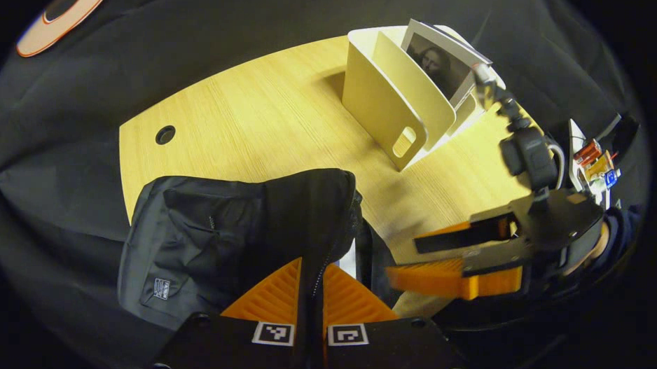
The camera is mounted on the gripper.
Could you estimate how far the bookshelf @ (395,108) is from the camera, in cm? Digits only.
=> 32.0
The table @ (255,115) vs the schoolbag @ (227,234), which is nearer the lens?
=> schoolbag
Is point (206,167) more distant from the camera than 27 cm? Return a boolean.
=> True
